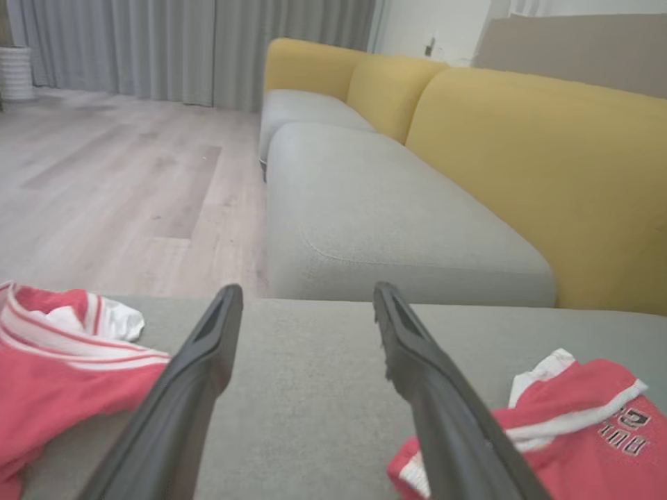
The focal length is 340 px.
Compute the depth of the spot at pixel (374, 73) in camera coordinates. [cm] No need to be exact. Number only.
209
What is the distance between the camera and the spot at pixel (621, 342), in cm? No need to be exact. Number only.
47
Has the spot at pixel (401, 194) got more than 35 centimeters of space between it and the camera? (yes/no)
Yes
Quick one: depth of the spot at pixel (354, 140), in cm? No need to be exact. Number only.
130
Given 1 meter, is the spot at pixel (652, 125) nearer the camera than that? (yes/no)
Yes
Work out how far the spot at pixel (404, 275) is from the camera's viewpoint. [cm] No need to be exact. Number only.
62
